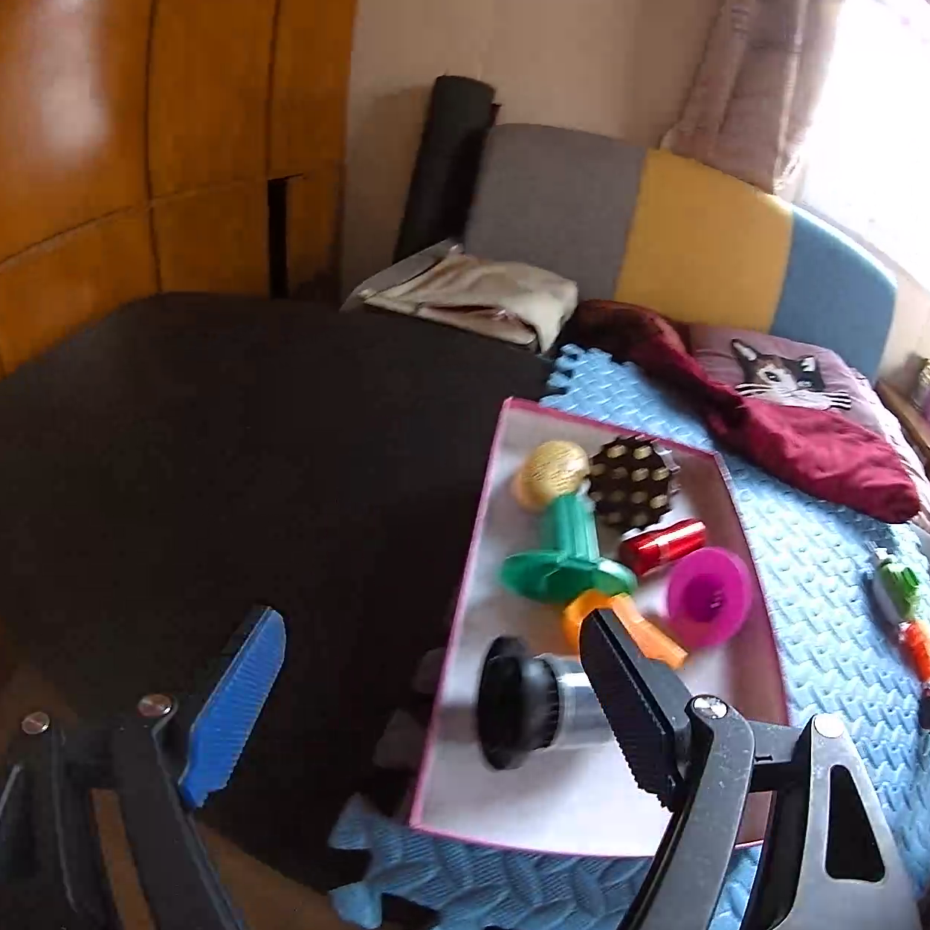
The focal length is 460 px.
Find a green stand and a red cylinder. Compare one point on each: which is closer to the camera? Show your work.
Green stand: pixel (568, 563), depth ≈ 22.3 cm
Red cylinder: pixel (647, 550), depth ≈ 24.9 cm
Comparison: 22.3 < 24.9
Closer to the camera: green stand
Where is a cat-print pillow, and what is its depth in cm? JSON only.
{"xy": [762, 365], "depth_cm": 68.9}
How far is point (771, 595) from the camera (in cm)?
26.1
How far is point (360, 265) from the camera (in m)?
1.387
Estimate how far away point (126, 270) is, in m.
0.656
